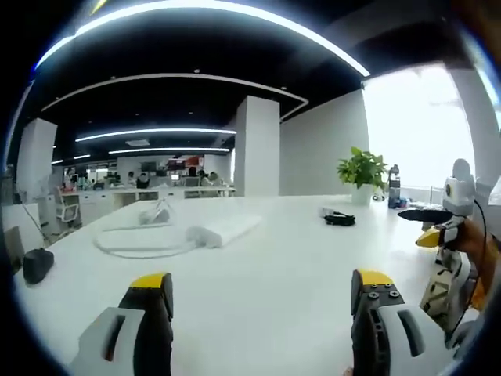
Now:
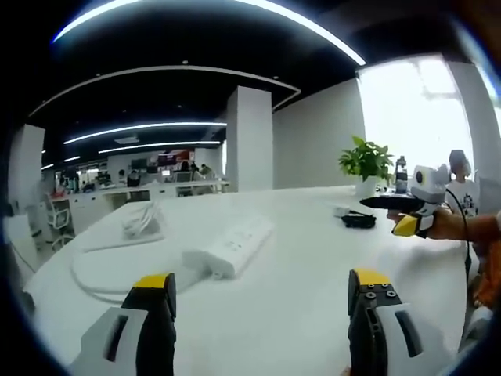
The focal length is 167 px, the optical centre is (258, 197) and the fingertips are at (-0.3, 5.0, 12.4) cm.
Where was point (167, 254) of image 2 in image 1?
[175, 236]
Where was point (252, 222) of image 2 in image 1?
[250, 220]
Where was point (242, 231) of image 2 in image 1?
[241, 226]
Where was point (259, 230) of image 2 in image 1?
[256, 227]
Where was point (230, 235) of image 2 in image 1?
[231, 229]
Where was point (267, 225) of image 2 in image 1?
[263, 223]
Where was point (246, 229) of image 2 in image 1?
[245, 225]
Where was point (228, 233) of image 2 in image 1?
[229, 228]
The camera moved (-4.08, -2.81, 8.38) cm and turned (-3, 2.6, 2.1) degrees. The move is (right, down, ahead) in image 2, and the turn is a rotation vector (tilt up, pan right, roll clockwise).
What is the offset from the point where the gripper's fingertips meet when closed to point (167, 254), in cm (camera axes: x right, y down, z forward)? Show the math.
Same point in image 1: (175, 236)
Lens distortion: too large to triangulate
Depth by eye ≈ 25.6 cm
Right of the camera ≈ -16.5 cm
Down from the camera ≈ 10.2 cm
Offset = (right, down, depth) - fingertips = (-16.5, 10.2, 25.6) - (-0.3, 5.0, 12.4) = (-16.2, 5.2, 13.2) cm
Is that point where the fingertips would close? no
